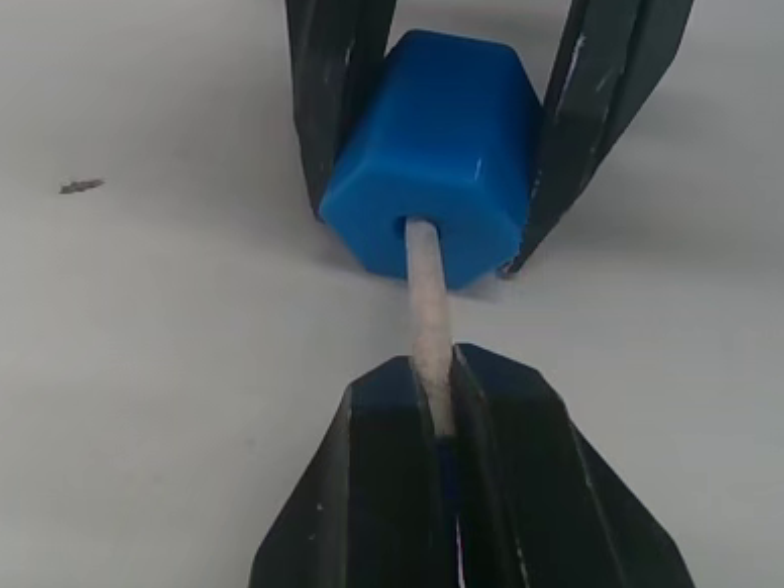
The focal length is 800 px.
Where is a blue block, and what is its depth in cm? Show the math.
Location: (435, 160)
Edges: (347, 143), (534, 176)
Span in the image = sqrt((534 - 347)**2 + (176 - 143)**2) = 190 px
True span ~ 2.9 cm
Distance from the camera = focal length * true span / span in the image = 800 * 2.9 / 190 = 12.2 cm
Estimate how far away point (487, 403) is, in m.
0.077
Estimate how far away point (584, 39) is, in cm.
11.0
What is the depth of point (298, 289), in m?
0.142
